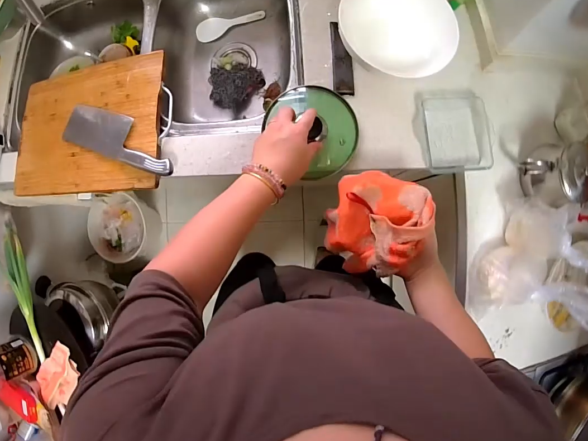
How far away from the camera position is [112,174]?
573 mm

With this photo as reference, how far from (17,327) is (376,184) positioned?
95.9cm

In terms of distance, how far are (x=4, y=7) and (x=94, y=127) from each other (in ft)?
1.471

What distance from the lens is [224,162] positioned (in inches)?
23.03

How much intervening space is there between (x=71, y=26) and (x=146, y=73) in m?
0.539

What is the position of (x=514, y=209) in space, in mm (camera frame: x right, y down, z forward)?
(384, -3, 508)

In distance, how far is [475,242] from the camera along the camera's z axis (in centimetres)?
56.8

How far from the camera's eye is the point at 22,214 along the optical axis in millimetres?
903

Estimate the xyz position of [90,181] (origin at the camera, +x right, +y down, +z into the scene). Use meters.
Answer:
(-0.390, -0.064, 0.574)

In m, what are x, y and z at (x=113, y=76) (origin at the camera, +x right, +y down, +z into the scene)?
(-0.372, -0.289, 0.591)

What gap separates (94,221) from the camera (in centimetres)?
117.3

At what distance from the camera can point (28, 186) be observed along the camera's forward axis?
579 mm

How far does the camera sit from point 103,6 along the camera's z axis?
0.737 meters

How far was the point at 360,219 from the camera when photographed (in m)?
0.489

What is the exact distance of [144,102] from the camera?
584 mm

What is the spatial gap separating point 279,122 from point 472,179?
0.364m
